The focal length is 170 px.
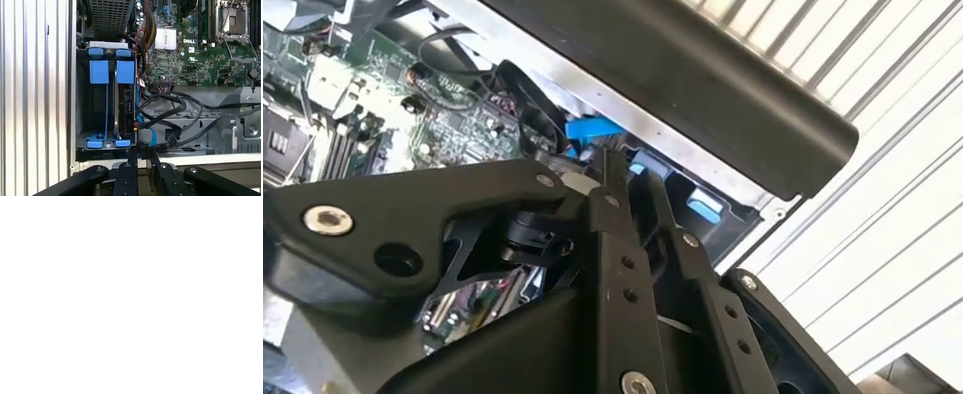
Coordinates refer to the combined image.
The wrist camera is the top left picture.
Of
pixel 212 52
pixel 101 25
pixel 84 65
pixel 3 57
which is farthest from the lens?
pixel 212 52

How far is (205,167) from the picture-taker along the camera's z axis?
0.201 metres

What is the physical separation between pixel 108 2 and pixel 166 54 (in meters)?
0.177

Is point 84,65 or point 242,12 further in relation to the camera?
point 242,12

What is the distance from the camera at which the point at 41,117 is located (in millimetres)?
328

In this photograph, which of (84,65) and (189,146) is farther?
(189,146)

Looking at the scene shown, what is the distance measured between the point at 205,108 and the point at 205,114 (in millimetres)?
12

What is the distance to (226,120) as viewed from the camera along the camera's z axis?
23.1 centimetres

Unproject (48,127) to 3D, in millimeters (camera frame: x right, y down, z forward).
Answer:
(-159, 57, 330)

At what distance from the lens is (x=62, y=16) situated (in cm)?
34.3

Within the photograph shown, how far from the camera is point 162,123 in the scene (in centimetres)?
26.2

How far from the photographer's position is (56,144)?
331 mm

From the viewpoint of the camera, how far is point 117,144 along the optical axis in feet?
0.634

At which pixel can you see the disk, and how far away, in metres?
(127, 105), 0.205 metres

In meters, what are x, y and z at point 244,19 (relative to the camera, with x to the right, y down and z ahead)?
(0.250, -0.172, 0.381)

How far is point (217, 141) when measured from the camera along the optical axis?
25.0 centimetres

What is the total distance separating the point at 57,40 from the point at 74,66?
0.196m

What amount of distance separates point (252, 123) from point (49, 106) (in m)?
0.367
